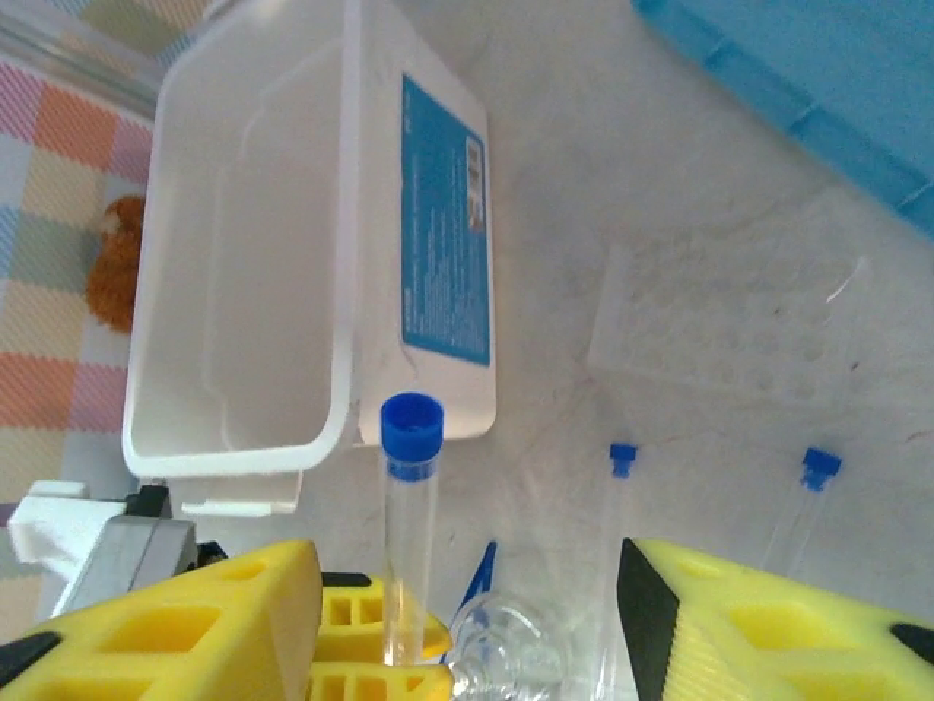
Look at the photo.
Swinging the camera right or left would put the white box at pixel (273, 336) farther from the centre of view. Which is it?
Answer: right
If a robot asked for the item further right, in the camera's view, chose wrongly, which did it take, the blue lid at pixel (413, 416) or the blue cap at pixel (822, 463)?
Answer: the blue lid
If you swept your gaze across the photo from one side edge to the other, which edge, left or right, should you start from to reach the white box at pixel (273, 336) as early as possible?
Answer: left
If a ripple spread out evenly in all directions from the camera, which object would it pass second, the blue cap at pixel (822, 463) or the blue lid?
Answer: the blue cap
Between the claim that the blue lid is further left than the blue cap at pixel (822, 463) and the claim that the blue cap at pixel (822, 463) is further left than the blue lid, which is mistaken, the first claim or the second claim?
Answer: the second claim
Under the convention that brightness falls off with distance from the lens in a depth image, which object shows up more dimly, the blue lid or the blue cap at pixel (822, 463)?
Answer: the blue cap
